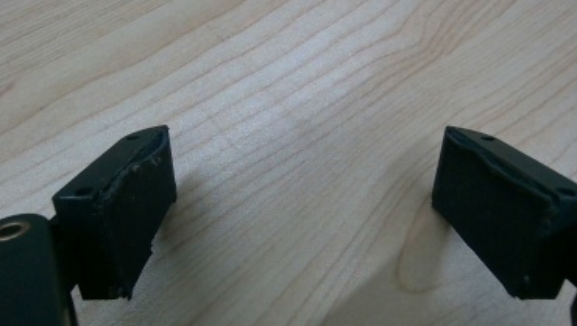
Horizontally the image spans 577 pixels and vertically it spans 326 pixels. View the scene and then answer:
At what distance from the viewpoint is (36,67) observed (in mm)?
118

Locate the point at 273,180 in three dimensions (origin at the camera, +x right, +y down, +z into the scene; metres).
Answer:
(-0.005, 0.005, 0.104)

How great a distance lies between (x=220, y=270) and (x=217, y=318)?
0.040 ft

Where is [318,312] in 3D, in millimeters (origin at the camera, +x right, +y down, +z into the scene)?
(8, 39, 90)

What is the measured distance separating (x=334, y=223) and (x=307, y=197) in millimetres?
11

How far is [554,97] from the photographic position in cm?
11.9

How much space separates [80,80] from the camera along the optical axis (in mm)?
116

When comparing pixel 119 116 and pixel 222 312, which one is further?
pixel 119 116

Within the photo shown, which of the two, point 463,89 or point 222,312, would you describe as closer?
point 222,312

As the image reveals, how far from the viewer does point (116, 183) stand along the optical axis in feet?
0.206

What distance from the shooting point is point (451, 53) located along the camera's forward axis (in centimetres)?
12.5

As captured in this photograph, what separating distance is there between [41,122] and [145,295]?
0.068 m

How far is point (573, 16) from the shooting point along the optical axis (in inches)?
5.28

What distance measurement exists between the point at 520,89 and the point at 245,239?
0.108m

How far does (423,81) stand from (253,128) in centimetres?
6.2

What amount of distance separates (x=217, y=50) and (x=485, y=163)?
0.309 ft

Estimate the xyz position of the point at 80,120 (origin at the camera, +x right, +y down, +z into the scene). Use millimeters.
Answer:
(-69, -14, 110)

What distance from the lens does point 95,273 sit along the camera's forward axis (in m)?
0.062

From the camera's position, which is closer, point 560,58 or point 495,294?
point 495,294

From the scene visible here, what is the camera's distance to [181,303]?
0.090m

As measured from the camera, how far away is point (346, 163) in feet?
0.350
